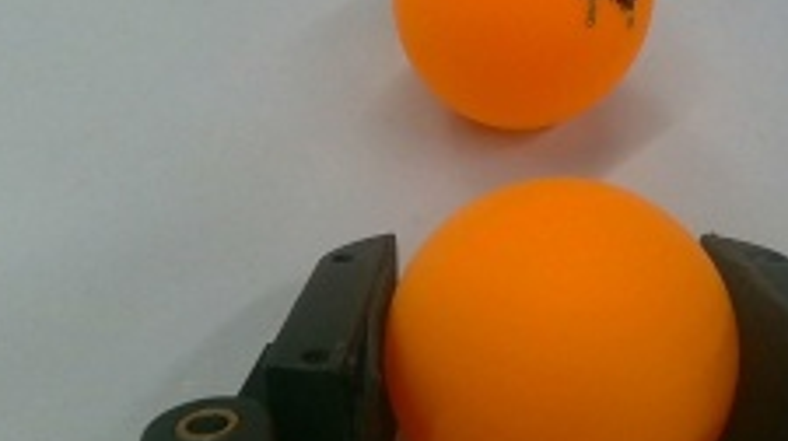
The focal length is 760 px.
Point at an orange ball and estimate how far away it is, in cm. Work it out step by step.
Position in the image: (558, 320)
Opposite edges: (386, 355), (737, 355)
Size in pixels = 737 − 386 = 351 px
Actual size ≈ 3.8 cm
Depth = focal length × actual size / size in pixels = 760 × 3.8 / 351 = 8.2 cm
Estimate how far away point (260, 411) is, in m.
0.073
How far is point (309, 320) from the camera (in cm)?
8.2
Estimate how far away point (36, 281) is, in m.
0.116
